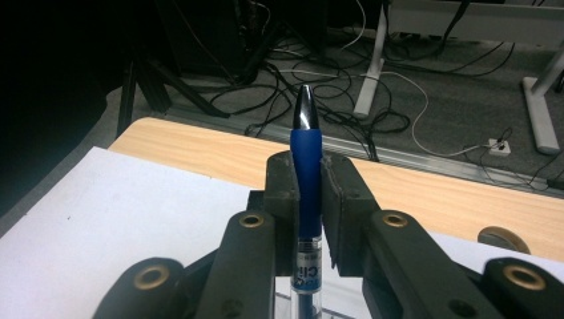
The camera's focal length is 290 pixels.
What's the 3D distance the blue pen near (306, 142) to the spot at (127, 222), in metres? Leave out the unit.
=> 0.316
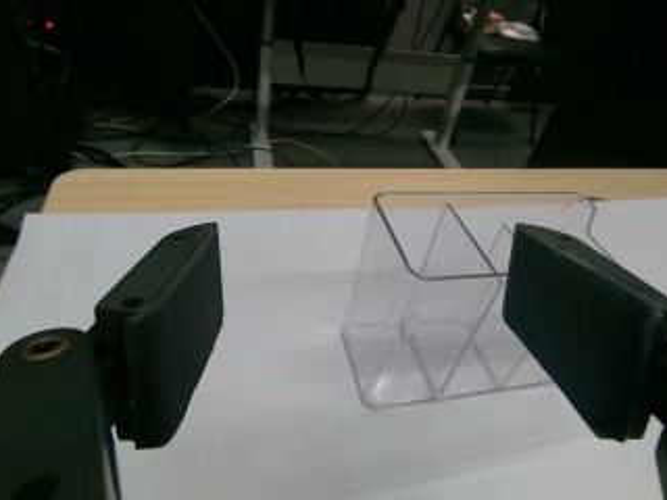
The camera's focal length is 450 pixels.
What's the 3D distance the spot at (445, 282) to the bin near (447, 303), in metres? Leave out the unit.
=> 0.010
